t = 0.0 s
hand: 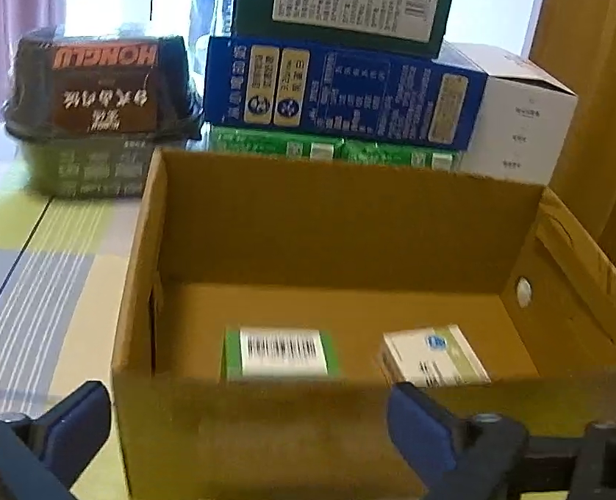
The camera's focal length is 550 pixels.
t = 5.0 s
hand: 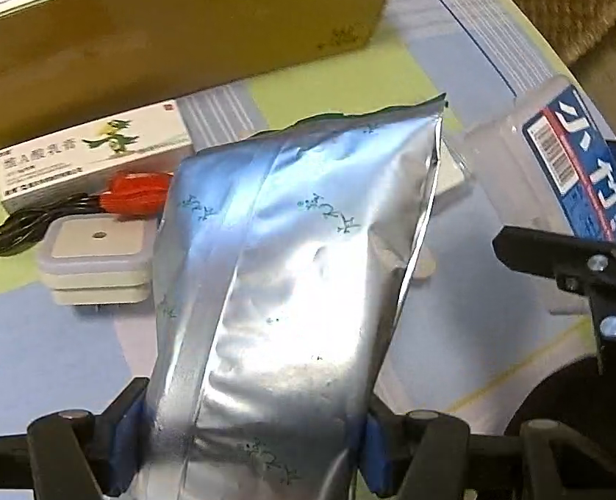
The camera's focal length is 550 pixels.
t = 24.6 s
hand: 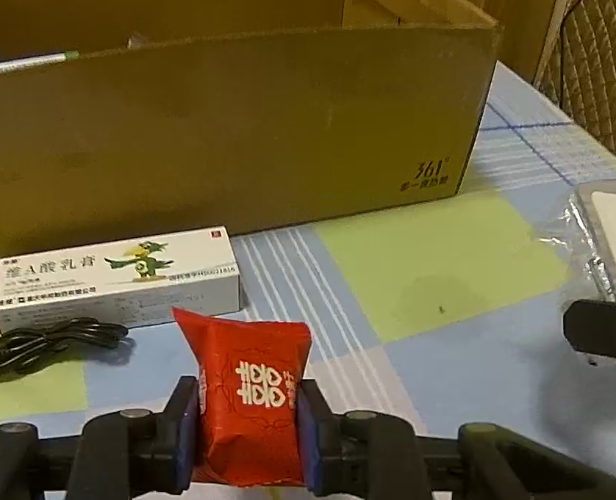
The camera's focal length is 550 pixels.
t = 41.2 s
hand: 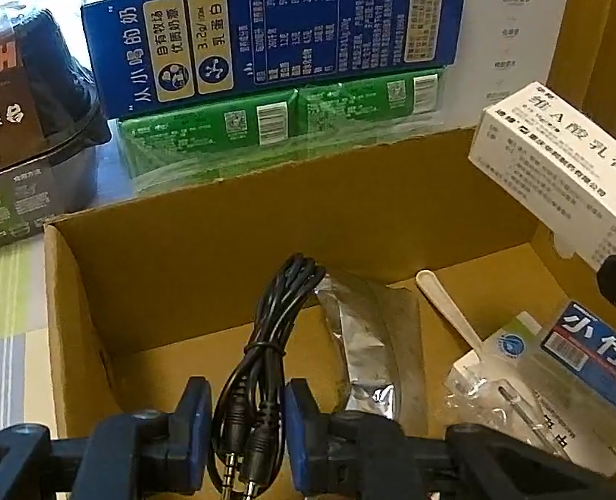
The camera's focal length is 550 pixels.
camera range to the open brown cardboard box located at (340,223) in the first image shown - 0.44 m
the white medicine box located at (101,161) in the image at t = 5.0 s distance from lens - 0.31 m
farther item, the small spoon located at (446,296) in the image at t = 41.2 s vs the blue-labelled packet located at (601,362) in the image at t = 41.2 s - the small spoon
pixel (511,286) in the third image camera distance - 0.31 m
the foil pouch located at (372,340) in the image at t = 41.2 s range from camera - 0.29 m
